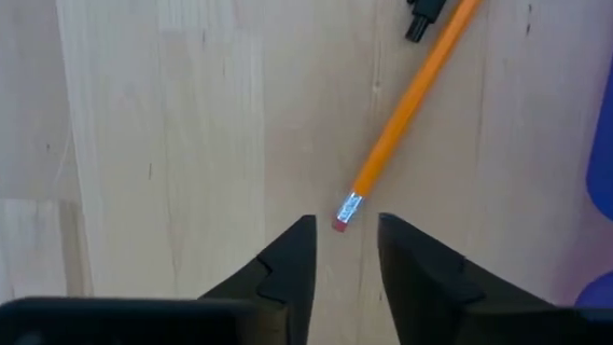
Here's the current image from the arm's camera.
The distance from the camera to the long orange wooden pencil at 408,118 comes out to 145 millimeters.
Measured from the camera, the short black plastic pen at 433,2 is 135 millimeters away.
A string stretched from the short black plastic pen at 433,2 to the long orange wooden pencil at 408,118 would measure 45 millimeters.
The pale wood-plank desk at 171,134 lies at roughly 160 millimeters from the camera.
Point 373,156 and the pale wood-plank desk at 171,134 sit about 92 millimeters from each other.
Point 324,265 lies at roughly 168 millimeters from the camera.
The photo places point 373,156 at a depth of 150 millimeters.
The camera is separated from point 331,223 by 164 millimeters.
